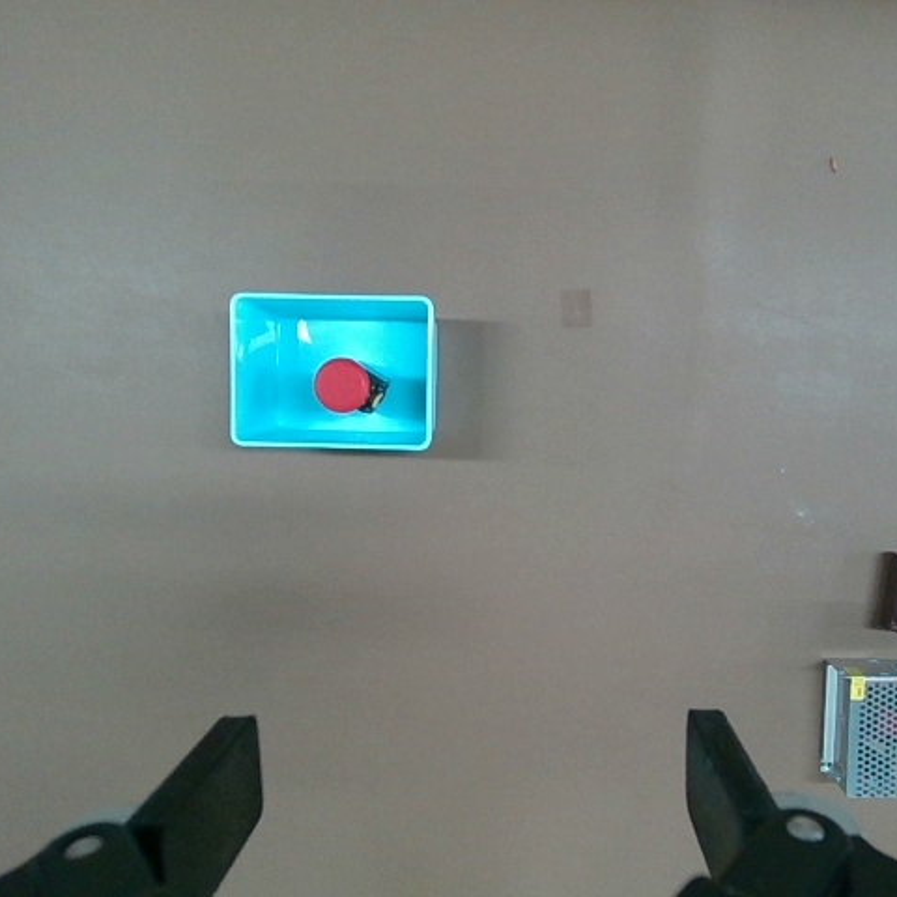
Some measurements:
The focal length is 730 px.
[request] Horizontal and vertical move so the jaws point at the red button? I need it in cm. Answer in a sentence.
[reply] Lining the jaws up with the red button requires a translation of 11.6 cm left and 8.4 cm up.
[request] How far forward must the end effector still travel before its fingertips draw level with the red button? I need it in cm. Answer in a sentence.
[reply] The gripper's remaining advance to be level with the red button is 34.3 cm.
